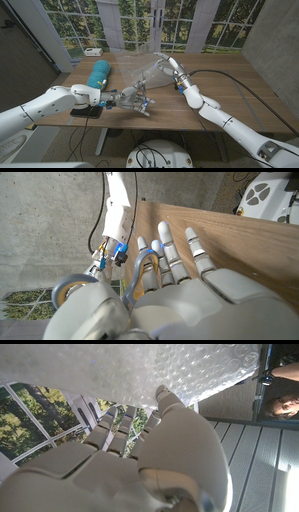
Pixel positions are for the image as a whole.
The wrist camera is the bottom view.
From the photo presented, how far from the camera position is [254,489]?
1.157 meters

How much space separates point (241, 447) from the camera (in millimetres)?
1525

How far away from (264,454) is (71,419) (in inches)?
77.09

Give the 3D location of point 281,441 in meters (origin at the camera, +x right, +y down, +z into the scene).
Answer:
(1.640, 0.158, 1.402)

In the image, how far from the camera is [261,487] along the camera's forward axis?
1154mm

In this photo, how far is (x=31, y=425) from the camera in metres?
0.403

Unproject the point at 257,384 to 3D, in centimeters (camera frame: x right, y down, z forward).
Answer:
(137.4, -50.6, 145.7)

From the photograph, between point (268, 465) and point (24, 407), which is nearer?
point (24, 407)

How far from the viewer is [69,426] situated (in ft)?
1.538

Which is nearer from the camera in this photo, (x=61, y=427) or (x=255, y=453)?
(x=61, y=427)

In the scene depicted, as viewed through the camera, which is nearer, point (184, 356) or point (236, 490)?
point (184, 356)

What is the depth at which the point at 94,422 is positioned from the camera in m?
0.526

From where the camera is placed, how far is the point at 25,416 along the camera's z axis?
388 millimetres

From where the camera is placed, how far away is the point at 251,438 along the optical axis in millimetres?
1567

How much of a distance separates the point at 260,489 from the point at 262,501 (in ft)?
0.338

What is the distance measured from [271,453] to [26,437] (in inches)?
83.60

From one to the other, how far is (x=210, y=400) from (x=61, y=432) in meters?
2.120

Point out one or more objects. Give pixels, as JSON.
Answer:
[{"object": "bubbly sheet", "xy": [137, 365]}, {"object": "person", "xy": [288, 403]}]
